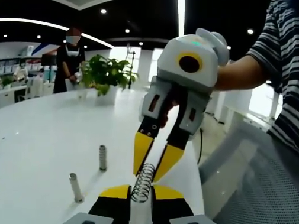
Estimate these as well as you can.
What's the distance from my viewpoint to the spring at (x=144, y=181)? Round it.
12 cm

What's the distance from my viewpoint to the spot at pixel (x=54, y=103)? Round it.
65 cm

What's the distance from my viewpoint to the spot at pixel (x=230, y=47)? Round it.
323 cm

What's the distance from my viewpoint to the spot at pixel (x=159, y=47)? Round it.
482 cm

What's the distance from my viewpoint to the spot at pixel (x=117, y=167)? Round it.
24 cm

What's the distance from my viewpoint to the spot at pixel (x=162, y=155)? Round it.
13 cm

